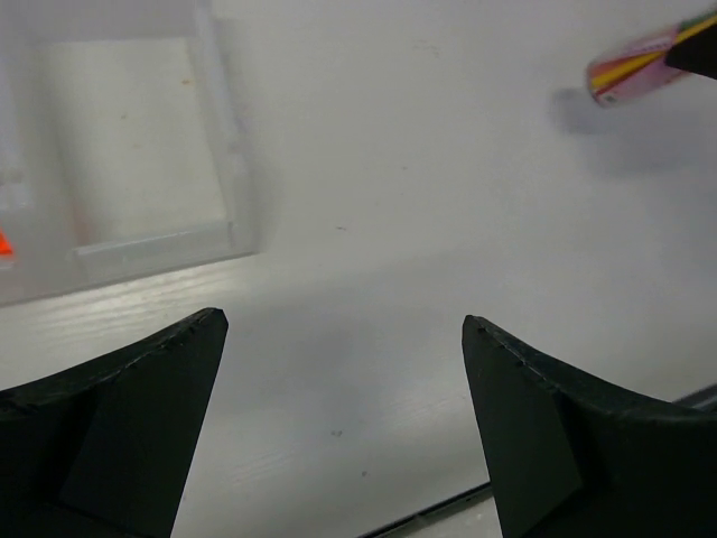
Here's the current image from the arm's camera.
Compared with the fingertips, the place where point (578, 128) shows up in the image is higher.
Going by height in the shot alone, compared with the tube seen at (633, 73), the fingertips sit lower.
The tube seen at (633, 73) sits 32.7 cm from the gripper's fingertips.
